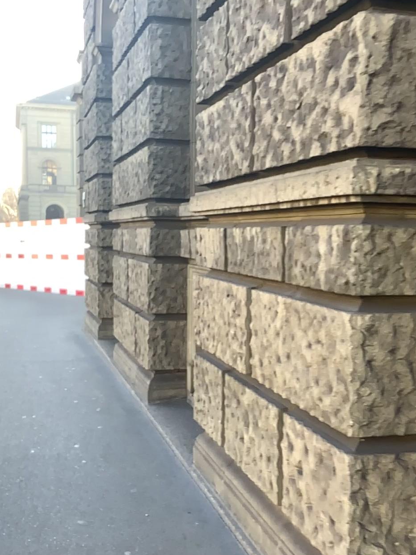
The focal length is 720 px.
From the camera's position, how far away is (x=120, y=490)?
428cm

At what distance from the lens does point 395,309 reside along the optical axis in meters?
2.57

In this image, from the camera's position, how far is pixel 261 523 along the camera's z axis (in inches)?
136

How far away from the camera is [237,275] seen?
3.74 metres

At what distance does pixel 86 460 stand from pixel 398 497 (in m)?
2.75

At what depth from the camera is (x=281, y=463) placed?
313cm

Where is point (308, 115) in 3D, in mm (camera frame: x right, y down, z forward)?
(384, -623, 2754)

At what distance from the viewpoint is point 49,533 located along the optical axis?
12.1 ft

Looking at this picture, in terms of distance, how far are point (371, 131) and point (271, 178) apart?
2.48 feet

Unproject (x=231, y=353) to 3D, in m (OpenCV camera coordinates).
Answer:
(0.12, 0.40, 3.82)

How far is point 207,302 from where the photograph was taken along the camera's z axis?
431 cm

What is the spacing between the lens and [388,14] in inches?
96.4

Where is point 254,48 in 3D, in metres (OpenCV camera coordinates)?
(0.22, -1.09, 3.42)

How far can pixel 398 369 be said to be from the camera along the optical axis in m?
2.55
